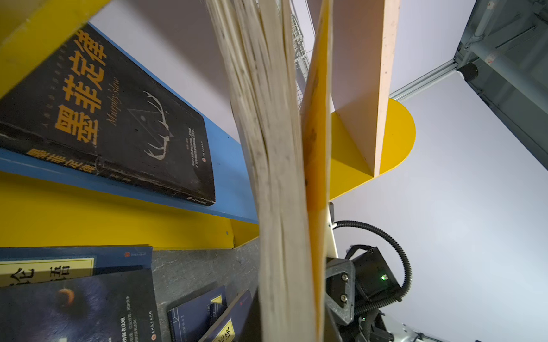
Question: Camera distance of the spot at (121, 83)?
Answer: The spot at (121, 83) sits about 22.8 centimetres away.

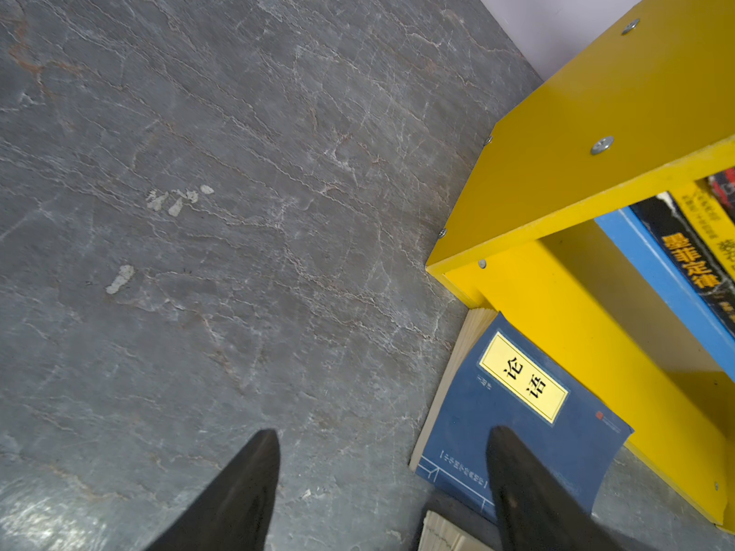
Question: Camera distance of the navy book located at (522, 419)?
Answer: The navy book located at (522, 419) sits about 25.7 centimetres away.

